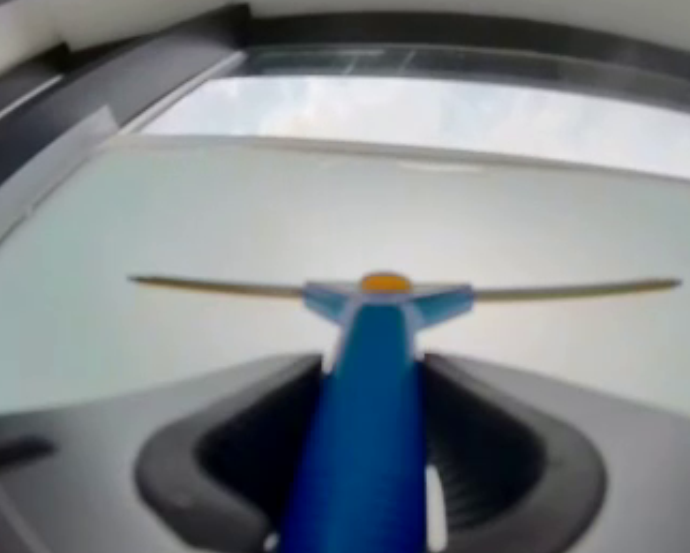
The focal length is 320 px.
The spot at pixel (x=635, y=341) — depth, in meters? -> 0.194 m
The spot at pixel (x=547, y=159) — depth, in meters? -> 0.322 m
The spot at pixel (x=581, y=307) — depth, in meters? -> 0.219 m
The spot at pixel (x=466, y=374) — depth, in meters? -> 0.087 m
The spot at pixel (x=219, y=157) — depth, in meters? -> 0.390 m
